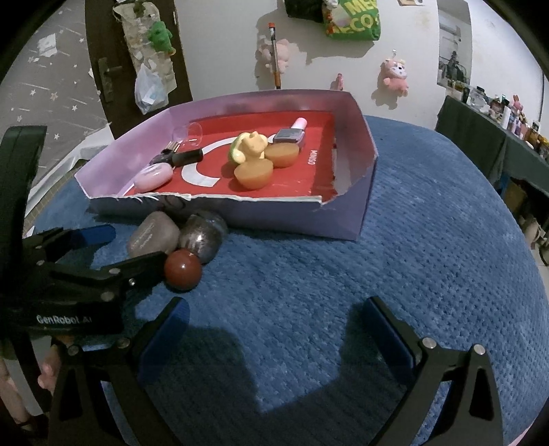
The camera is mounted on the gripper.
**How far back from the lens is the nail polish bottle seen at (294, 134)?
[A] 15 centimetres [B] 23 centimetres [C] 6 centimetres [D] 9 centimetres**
B

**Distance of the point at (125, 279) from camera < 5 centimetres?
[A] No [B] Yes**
A

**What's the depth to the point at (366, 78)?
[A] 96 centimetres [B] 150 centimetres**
A

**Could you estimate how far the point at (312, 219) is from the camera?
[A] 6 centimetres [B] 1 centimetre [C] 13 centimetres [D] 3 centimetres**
C

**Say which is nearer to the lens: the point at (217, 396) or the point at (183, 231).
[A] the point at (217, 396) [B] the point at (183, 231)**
A

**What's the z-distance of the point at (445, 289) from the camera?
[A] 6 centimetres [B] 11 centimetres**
B

